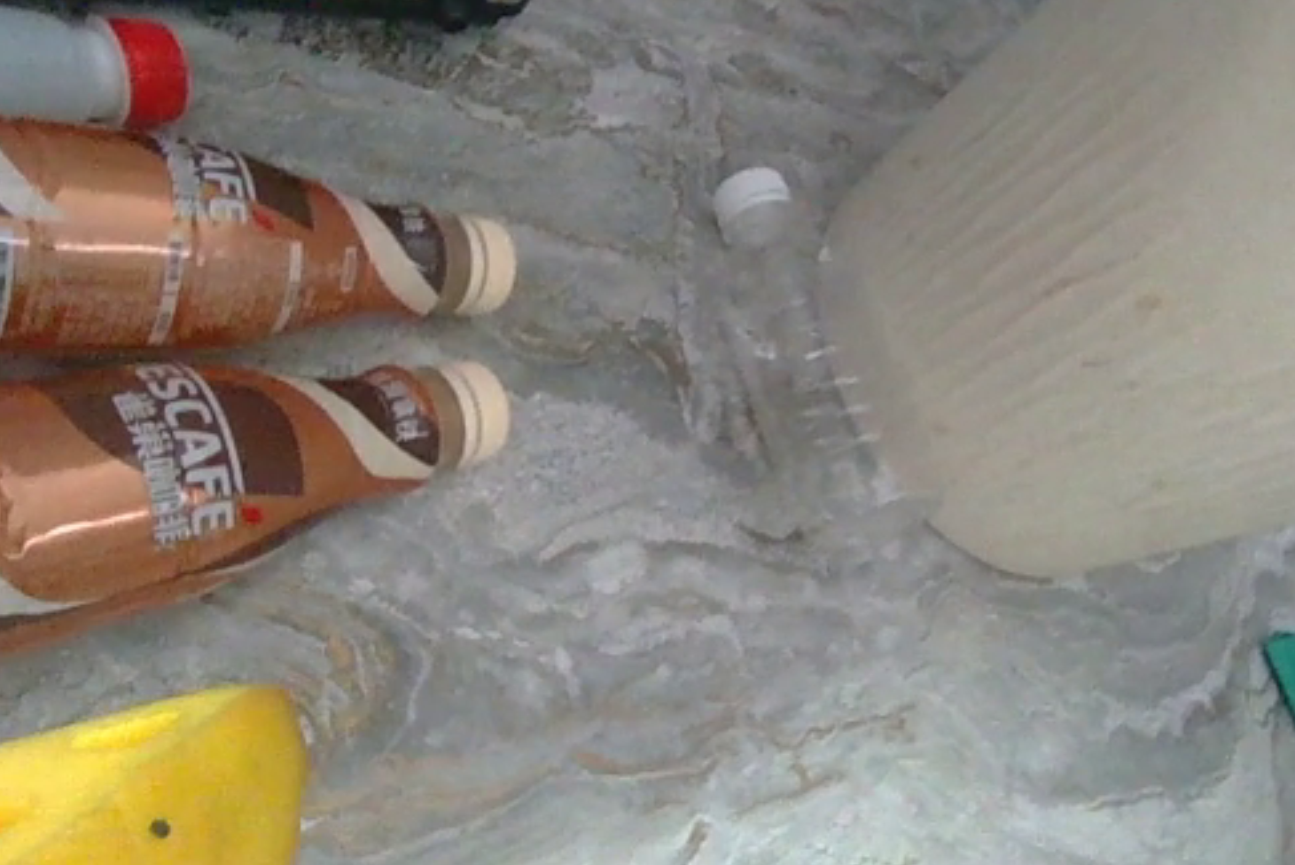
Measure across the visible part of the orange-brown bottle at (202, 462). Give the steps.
True size ≈ 5.1 cm
Endpoints: (173, 364), (235, 574)
Apparent size = √((235 − 173)² + (574 − 364)²) = 219 px
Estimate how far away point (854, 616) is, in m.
0.405
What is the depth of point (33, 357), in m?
0.270
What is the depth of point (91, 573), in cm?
21.7
